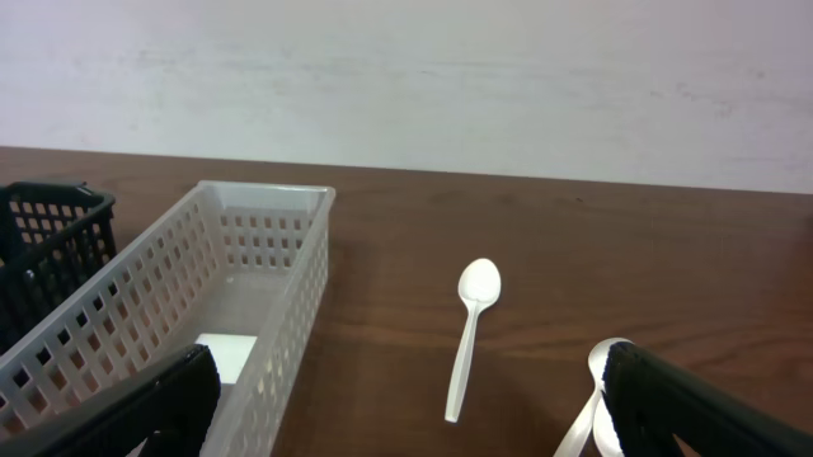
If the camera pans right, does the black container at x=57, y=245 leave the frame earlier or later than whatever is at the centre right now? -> earlier
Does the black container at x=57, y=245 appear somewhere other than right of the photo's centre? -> yes
